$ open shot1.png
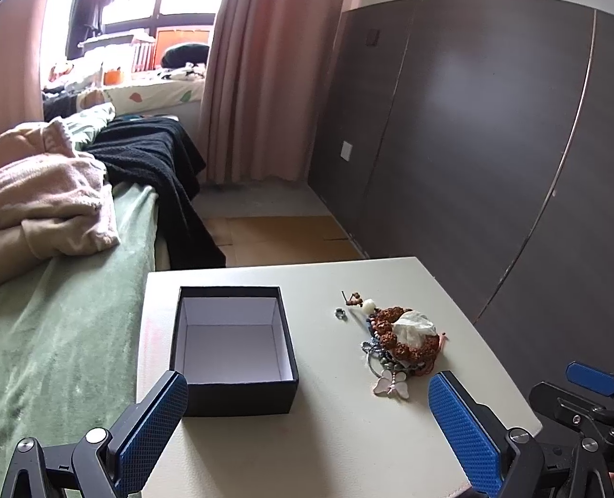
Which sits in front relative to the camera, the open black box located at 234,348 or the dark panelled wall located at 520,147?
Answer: The open black box.
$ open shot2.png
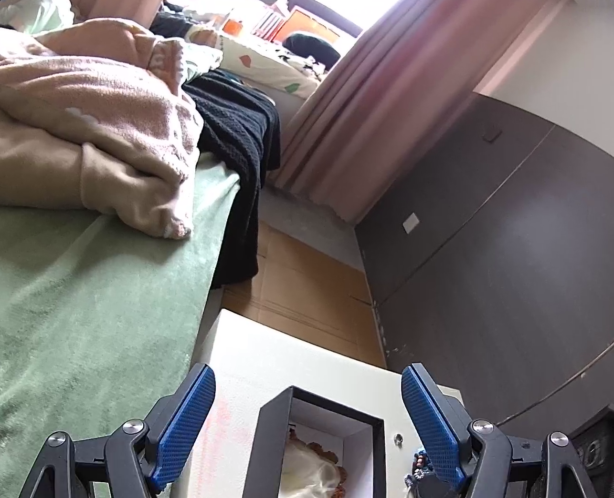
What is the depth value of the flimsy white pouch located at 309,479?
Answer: 18.1 centimetres.
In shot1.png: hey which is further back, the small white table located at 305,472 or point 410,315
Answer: Point 410,315.
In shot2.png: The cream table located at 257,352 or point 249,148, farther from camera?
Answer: Point 249,148.
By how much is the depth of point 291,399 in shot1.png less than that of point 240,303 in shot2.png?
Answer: 69.0 centimetres.
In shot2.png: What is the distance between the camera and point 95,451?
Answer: 5.2 centimetres.
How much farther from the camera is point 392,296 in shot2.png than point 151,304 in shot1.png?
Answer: 94.1 centimetres.
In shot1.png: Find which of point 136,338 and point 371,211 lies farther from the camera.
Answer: Point 371,211.
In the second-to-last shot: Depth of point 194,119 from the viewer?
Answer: 140.8 centimetres.
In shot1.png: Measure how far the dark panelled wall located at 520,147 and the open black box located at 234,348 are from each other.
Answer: 76.5 centimetres.
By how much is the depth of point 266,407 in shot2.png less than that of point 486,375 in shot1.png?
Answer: 7.5 centimetres.
